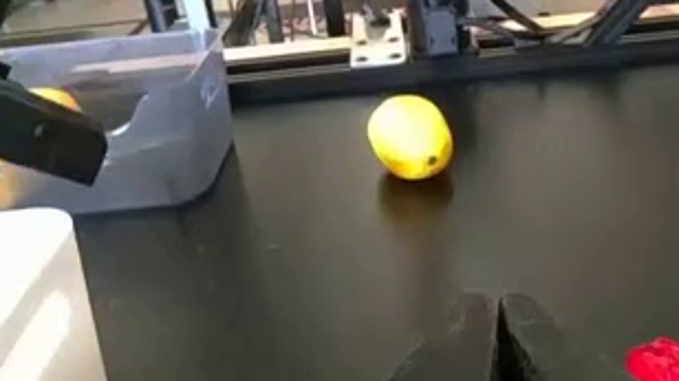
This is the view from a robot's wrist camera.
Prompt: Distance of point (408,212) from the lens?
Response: About 0.429 m

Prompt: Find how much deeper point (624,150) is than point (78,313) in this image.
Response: About 0.167 m

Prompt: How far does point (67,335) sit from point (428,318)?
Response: About 0.154 m

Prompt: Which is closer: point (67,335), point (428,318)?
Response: Point (67,335)

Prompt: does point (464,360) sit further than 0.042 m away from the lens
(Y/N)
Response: Y

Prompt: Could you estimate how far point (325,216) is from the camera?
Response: About 0.439 m

